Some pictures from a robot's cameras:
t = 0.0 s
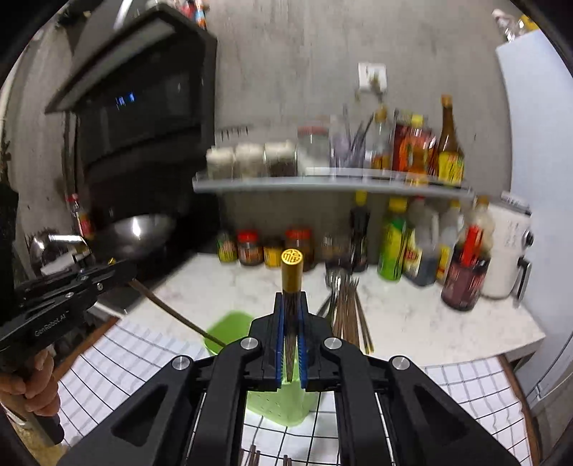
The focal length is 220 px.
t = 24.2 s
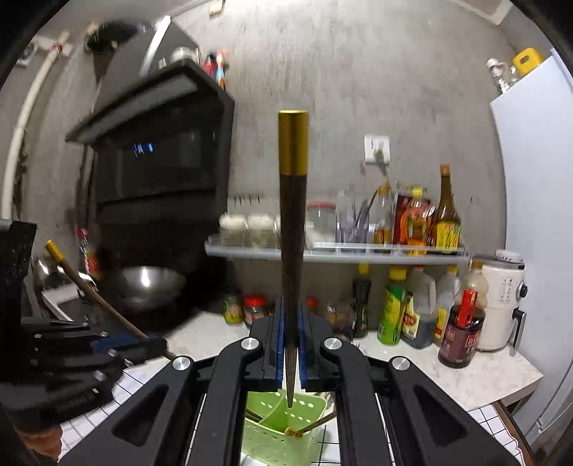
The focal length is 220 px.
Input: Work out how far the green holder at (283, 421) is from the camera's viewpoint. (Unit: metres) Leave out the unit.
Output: 0.266
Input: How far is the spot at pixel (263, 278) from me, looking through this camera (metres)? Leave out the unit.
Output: 0.762
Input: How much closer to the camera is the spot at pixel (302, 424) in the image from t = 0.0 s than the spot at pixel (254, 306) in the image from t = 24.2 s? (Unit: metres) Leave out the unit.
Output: 0.467
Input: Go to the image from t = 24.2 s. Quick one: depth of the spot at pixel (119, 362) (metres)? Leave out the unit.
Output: 0.097
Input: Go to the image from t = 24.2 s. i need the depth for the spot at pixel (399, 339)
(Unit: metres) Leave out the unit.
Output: 0.601
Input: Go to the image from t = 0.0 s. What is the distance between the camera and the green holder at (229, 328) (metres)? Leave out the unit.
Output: 0.292
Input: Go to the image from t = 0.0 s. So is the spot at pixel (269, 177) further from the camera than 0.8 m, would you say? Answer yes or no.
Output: no
